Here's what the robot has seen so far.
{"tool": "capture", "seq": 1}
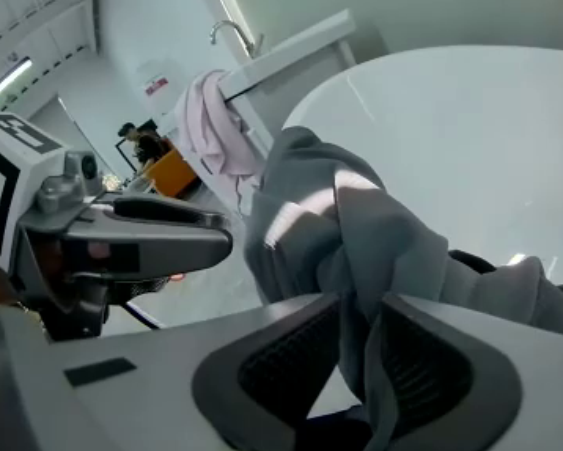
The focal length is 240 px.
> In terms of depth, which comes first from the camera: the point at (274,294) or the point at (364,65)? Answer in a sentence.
In the depth comparison of the point at (274,294) and the point at (364,65), the closer one is the point at (274,294).
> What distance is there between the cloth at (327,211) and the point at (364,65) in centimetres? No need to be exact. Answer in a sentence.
The vector from the cloth at (327,211) to the point at (364,65) has a length of 48 cm.
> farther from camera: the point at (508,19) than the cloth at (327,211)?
Yep.
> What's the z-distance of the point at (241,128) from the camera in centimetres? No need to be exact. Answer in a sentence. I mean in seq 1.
The estimated depth of the point at (241,128) from the camera is 59 cm.
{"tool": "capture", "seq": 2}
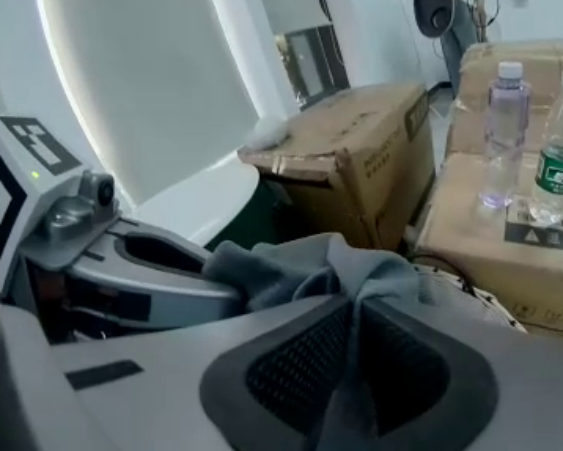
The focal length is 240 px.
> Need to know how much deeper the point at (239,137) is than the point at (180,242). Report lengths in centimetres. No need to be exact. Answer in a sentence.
Depth-wise, the point at (239,137) exceeds the point at (180,242) by 103 cm.
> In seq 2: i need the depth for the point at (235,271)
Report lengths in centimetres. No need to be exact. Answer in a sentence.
The camera's distance to the point at (235,271) comes out to 16 cm.
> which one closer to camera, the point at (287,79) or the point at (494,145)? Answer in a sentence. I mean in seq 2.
Of the two, the point at (287,79) and the point at (494,145), the one nearest the camera is the point at (494,145).
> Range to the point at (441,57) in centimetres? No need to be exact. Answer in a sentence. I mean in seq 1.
From the look of it, the point at (441,57) is 41 cm from the camera.
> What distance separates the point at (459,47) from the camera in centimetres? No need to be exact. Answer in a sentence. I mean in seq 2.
The image puts the point at (459,47) at a depth of 101 cm.
